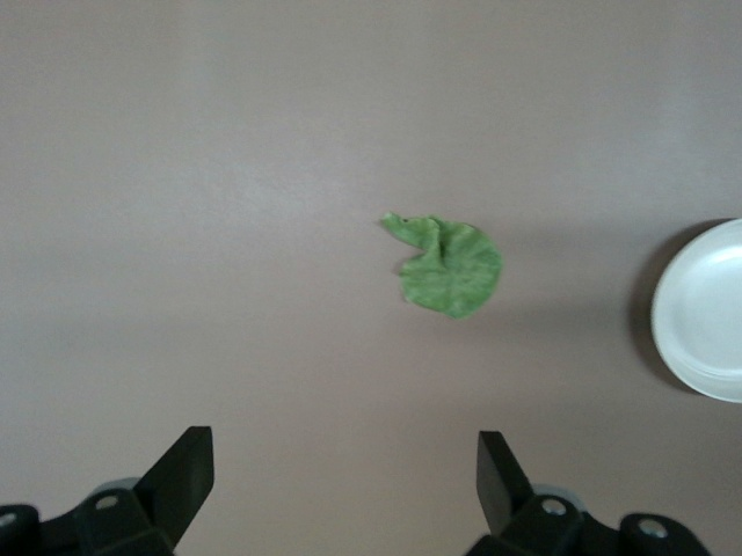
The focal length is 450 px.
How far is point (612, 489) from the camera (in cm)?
52.8
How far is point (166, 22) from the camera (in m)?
0.49
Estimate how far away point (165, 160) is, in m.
0.51
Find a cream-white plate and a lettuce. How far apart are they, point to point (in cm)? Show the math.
Cream-white plate: pixel (704, 311), depth ≈ 48.4 cm
Lettuce: pixel (446, 264), depth ≈ 50.0 cm
Offset in the image plane ≈ 28.3 cm
Depth offset = 50.0 - 48.4 = 1.6 cm
Total distance = √(offset in the image plane² + depth offset²) = √(28.3² + 1.6²) = 28.3 cm
